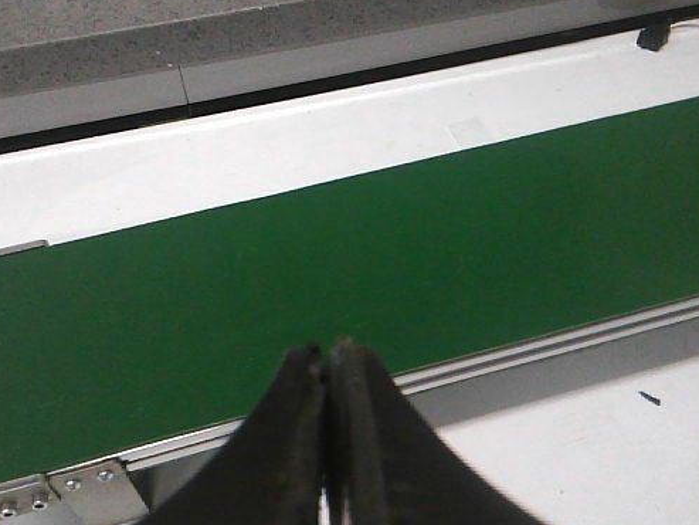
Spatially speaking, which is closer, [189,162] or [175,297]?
[175,297]

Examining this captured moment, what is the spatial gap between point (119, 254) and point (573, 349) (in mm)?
268

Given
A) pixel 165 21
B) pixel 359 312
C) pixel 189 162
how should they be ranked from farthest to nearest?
pixel 189 162
pixel 165 21
pixel 359 312

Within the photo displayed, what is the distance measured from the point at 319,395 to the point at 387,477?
2.6 cm

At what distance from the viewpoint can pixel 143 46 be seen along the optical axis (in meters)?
0.537

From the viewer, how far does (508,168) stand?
1.480 feet

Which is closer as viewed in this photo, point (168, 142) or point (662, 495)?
point (662, 495)

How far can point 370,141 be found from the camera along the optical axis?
578mm

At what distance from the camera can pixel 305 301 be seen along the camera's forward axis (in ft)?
1.280

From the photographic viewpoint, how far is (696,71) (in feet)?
2.037

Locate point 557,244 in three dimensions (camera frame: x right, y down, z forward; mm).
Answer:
(121, -10, 409)

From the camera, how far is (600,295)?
38.5 centimetres

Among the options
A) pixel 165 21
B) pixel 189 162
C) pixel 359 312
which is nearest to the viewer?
pixel 359 312

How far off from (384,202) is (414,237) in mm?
35

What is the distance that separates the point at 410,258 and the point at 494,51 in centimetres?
32.2

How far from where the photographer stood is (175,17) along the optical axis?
0.530 m

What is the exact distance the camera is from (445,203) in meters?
0.433

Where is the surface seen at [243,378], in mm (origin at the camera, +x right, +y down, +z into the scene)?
(-55, 60, 361)

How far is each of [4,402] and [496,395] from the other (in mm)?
275

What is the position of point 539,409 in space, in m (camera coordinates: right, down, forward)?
(0.112, 0.087, 0.422)

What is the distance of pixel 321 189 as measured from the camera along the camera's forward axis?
446mm

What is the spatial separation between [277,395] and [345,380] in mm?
10

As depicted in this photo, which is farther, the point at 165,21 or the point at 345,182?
the point at 165,21
